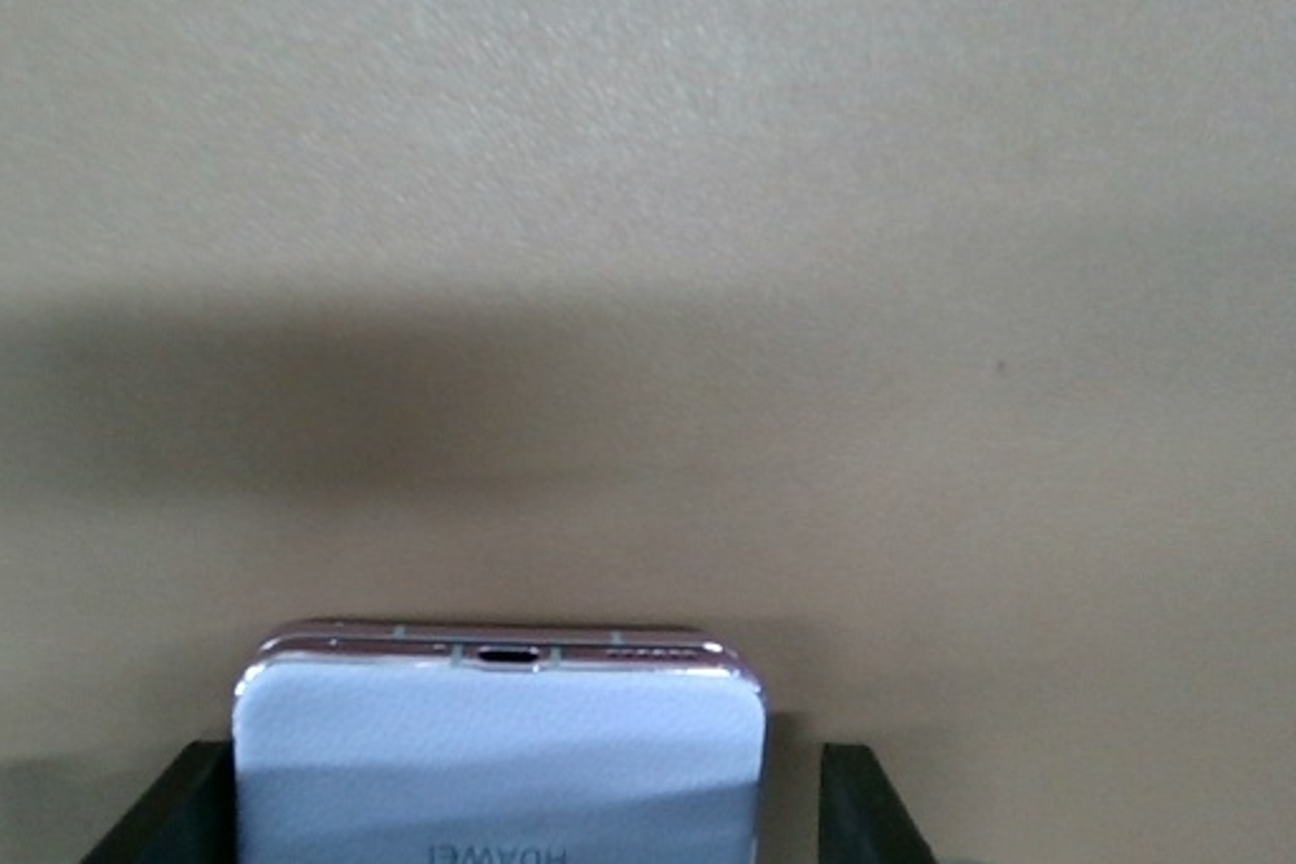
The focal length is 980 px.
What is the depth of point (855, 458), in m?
0.15
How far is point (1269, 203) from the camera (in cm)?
15.2
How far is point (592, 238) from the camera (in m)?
0.14
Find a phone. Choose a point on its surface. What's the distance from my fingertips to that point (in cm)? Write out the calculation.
Where the fingertips would meet: pixel (532, 767), depth: about 16.4 cm
Phone: pixel (481, 809), depth: about 13.5 cm
Forward = object depth - fingertip depth = 13.5 - 16.4 = -2.9 cm
Right of the fingertips: about -0.5 cm
Down from the fingertips: about -0.5 cm
Total distance = sqrt(forward^2 + right^2 + down^2) = sqrt((-2.9)^2 + (-0.5)^2 + (-0.5)^2) = 3.0 cm
